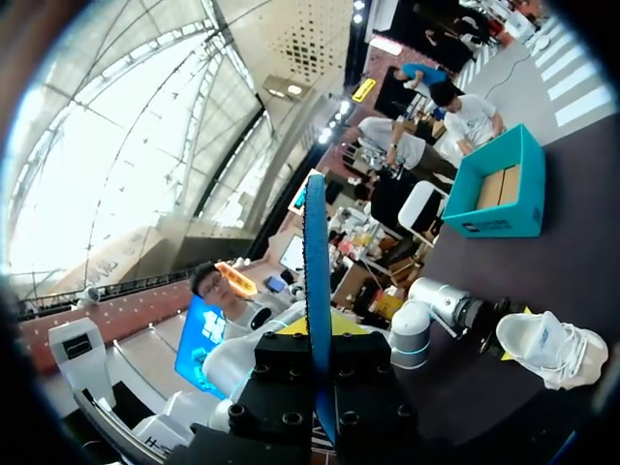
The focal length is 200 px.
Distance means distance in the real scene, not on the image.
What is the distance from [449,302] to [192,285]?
102.4 centimetres

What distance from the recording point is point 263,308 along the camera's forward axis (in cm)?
96.4

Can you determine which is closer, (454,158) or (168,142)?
(454,158)

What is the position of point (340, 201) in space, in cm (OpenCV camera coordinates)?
(59.4, -129.7, 719.3)

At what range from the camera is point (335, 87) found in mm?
5195

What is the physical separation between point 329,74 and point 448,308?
674.6 cm

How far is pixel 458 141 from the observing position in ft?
4.179

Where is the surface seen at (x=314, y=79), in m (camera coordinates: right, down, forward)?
(-0.298, -4.978, 4.998)

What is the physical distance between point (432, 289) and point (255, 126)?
6.528 meters

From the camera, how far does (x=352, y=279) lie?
8.812ft

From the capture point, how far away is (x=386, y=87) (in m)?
4.845

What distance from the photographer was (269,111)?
18.406ft

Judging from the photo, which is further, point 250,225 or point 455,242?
point 250,225

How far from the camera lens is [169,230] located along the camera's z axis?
402.5 cm

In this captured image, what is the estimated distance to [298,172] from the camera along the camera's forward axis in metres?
7.169

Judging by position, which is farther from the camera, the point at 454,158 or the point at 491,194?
the point at 454,158

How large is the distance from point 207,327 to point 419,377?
1.339 metres
